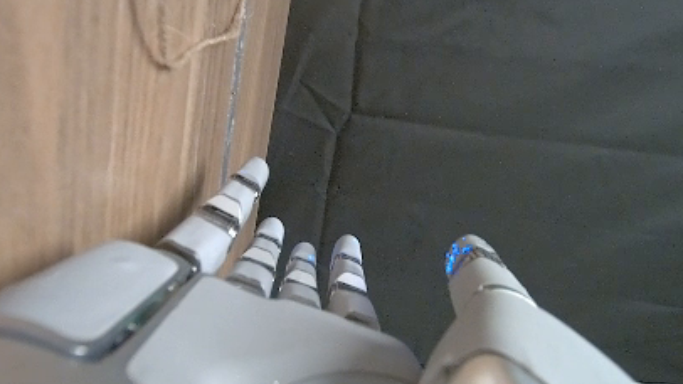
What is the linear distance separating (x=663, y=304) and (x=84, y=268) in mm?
850

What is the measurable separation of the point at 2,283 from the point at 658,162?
2.421ft

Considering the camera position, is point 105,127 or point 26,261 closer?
point 26,261

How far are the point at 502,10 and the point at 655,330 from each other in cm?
58.1

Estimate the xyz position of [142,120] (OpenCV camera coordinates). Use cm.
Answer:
(-6.3, -2.1, 11.6)

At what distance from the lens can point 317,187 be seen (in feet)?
1.781

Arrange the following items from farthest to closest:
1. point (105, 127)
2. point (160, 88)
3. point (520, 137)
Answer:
point (520, 137)
point (160, 88)
point (105, 127)

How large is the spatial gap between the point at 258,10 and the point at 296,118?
240mm

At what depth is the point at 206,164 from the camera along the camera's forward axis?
201 mm

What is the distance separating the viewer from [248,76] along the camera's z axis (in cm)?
28.2

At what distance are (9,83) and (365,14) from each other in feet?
1.542

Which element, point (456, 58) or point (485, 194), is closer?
point (456, 58)

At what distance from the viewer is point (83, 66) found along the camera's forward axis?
8.2 centimetres

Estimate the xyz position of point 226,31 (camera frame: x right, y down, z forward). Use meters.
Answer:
(-0.060, -0.077, 0.196)

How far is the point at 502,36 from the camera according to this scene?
0.507m

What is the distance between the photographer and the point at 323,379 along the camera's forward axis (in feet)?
0.200

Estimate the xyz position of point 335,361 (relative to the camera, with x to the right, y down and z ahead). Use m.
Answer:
(-0.001, 0.027, 0.064)

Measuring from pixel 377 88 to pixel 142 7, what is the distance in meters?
0.427

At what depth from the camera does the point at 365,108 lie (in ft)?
1.700

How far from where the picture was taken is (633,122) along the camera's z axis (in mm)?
554

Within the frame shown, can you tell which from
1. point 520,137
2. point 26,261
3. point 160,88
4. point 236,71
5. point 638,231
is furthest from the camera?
point 638,231

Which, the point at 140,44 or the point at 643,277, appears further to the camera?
the point at 643,277

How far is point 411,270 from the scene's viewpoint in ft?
1.942
